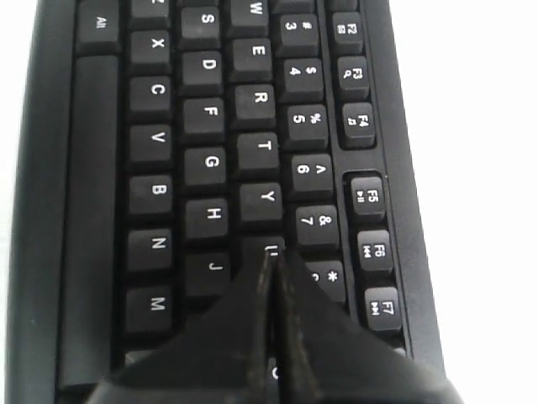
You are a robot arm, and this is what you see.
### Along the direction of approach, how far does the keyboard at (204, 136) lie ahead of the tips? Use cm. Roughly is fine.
roughly 5cm

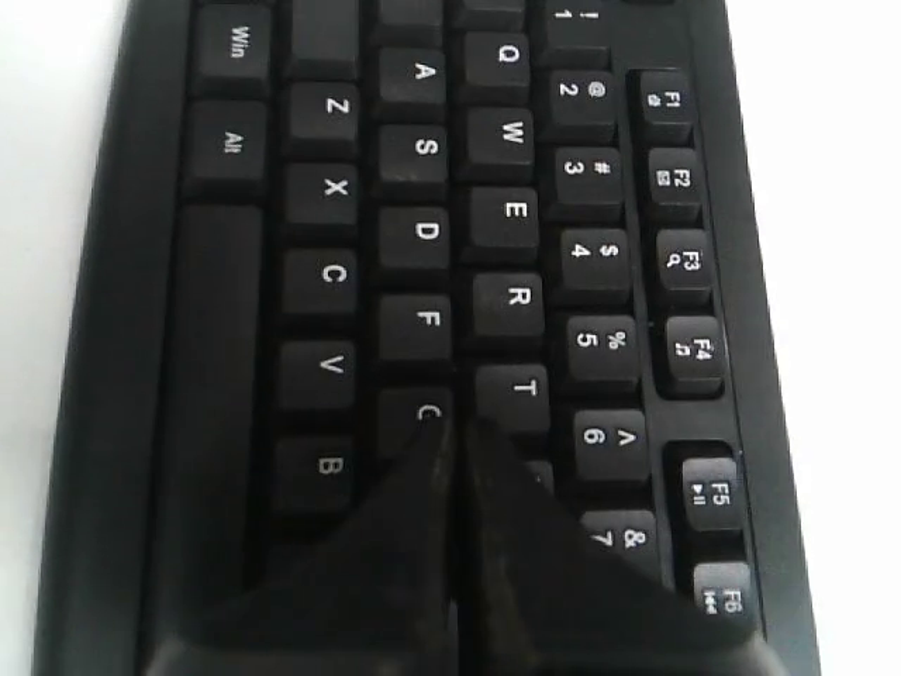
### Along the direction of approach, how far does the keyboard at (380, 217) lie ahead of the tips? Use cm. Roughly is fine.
roughly 4cm

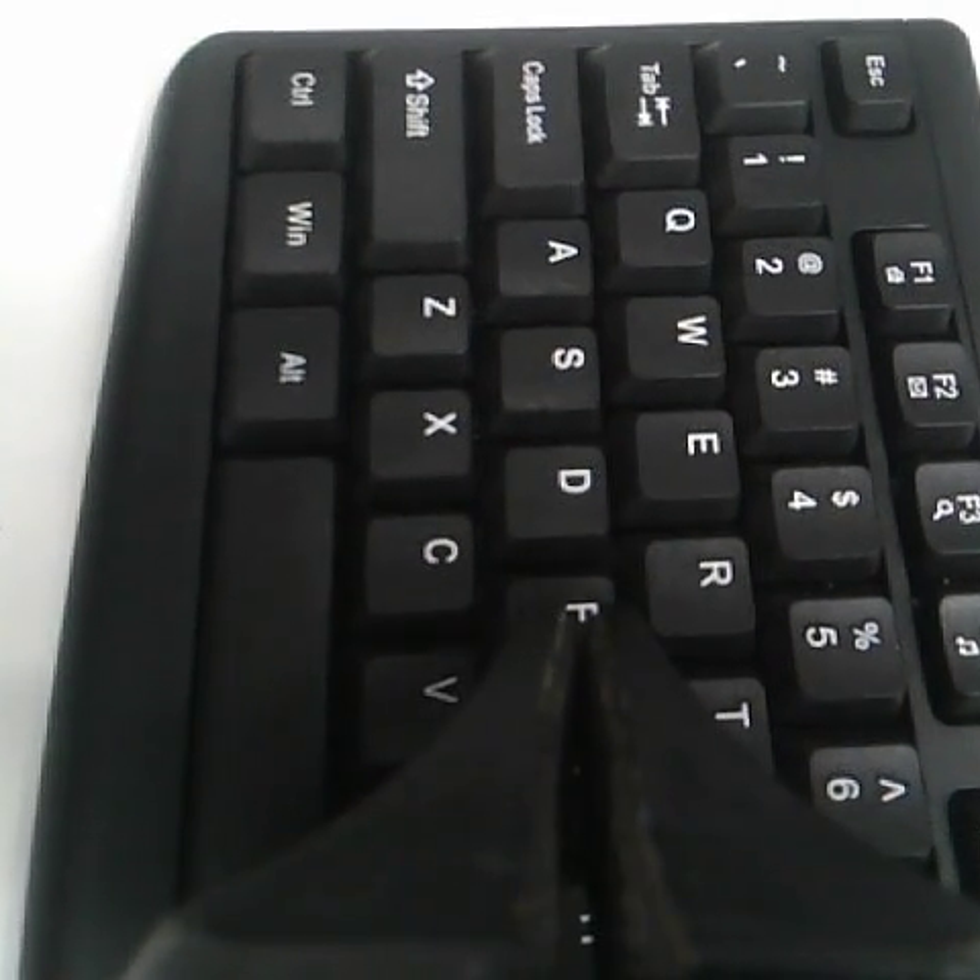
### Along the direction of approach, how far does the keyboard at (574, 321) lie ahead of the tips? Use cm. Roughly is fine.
roughly 5cm

